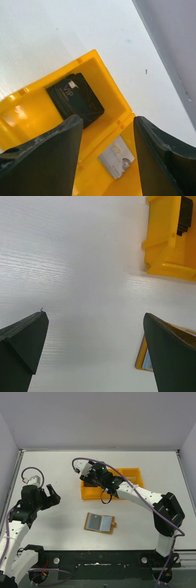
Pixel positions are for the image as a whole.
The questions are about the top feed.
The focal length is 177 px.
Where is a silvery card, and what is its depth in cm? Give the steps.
Pixel: (116, 157)
Opposite edges: (106, 169), (128, 147)
Size in pixels = sqrt((128 - 106)^2 + (169 - 147)^2) = 31 px
True size ≈ 5.8 cm
Depth = focal length * true size / size in pixels = 177 * 5.8 / 31 = 33.1 cm
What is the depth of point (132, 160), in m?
0.354
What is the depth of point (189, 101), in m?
0.514
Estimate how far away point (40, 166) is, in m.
0.064
